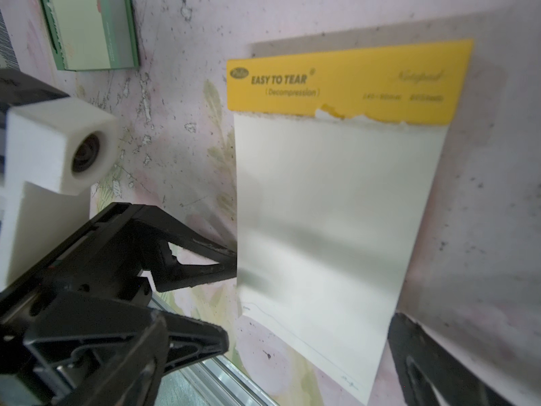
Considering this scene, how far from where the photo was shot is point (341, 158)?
0.09 metres

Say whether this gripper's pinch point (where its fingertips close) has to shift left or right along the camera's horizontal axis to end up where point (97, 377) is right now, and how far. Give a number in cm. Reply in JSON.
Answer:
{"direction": "left", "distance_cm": 5.2}

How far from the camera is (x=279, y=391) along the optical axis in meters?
0.18

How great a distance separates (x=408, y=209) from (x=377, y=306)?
4.4 centimetres

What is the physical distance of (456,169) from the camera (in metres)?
0.08

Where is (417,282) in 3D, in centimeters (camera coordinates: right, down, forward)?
(6.2, 3.1, 9.5)

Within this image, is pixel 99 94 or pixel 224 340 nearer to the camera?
pixel 224 340

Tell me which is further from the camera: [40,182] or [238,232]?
[238,232]

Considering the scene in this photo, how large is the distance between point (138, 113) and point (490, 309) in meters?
0.26

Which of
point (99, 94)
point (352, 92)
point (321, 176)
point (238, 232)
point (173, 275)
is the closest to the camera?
point (352, 92)

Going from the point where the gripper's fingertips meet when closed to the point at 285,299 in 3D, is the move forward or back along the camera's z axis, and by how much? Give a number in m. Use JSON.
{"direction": "forward", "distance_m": 0.039}

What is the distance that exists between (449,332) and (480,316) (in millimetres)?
14

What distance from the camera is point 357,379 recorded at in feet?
0.41

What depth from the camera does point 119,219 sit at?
0.508 feet

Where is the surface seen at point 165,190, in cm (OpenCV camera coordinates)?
(-9.6, -1.1, 21.0)

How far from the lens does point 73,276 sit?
116 millimetres

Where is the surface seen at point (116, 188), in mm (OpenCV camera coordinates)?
(-192, -17, 288)

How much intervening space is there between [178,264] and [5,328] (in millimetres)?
93

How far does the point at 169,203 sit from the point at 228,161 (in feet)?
0.32

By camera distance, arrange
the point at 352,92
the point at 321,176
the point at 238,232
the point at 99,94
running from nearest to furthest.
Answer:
the point at 352,92 < the point at 321,176 < the point at 238,232 < the point at 99,94

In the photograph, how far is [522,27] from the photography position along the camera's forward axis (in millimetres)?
60

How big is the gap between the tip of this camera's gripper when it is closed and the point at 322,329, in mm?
43

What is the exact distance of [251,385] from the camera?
0.684 ft

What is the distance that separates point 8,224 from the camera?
0.10m

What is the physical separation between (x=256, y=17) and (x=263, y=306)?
15.2 cm

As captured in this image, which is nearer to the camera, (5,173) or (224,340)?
(5,173)

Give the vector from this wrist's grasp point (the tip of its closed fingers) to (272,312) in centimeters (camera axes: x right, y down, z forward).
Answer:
(-0.1, 1.6, 5.2)
